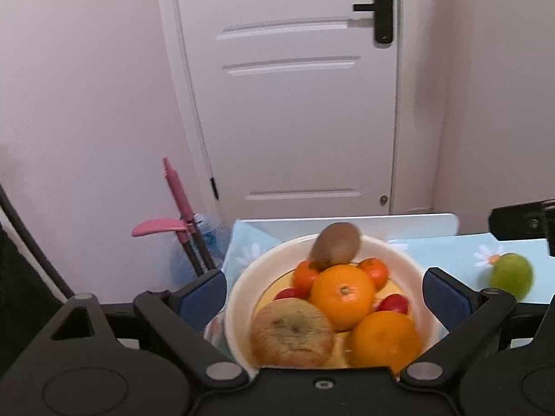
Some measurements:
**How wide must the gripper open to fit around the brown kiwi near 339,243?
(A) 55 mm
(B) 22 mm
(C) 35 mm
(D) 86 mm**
A

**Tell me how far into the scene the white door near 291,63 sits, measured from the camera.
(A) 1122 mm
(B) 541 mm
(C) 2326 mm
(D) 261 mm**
A

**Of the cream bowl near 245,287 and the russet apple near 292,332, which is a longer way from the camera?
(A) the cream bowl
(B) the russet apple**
A

